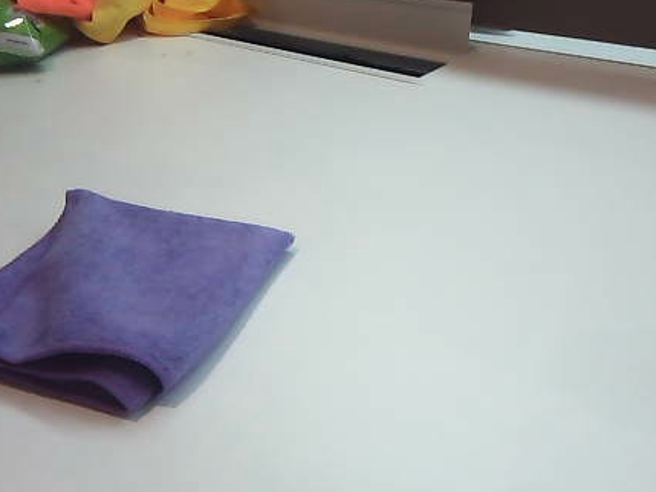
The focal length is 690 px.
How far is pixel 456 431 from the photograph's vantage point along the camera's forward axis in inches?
11.86

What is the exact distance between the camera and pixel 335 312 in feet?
1.258

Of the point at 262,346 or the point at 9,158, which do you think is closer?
the point at 262,346

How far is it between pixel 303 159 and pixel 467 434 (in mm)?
315

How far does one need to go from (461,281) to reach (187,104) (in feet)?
1.305

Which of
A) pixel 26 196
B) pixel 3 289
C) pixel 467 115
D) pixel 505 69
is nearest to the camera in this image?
pixel 3 289

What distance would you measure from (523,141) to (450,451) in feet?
1.103

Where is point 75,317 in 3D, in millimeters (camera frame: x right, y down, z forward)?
(-120, 34, 341)

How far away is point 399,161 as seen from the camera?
54.6 cm

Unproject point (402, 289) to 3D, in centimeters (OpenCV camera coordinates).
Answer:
(4.3, 2.5, 39.7)

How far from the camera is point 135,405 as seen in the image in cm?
32.4

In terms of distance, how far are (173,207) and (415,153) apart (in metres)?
0.192

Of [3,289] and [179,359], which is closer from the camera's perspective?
[179,359]

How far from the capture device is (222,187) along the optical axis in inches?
20.85

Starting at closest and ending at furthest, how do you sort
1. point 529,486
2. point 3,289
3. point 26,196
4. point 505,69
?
point 529,486
point 3,289
point 26,196
point 505,69

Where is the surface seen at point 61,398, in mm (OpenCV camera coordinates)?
(-127, 73, 343)

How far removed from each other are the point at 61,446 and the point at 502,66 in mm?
578

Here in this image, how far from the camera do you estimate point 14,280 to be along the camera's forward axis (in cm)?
42.2

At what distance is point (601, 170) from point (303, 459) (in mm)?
333

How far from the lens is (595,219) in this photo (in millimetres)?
446

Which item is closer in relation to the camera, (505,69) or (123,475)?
(123,475)

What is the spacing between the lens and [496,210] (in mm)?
467

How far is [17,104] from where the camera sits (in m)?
0.726
